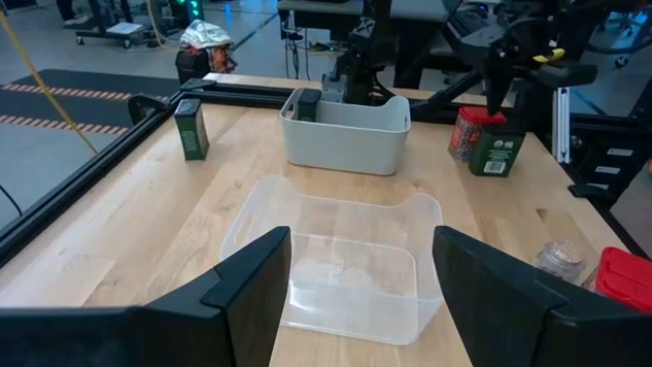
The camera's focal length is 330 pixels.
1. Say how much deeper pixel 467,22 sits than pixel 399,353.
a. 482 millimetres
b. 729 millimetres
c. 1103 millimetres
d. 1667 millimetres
b. 729 millimetres
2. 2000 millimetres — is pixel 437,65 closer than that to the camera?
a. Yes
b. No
a. Yes
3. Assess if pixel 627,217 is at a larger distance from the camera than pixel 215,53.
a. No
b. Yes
a. No
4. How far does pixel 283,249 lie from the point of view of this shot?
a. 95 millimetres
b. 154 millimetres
a. 95 millimetres
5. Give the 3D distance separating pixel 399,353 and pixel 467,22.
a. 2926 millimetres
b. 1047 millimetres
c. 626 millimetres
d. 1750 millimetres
b. 1047 millimetres
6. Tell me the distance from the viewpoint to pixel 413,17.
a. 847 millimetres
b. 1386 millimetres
a. 847 millimetres
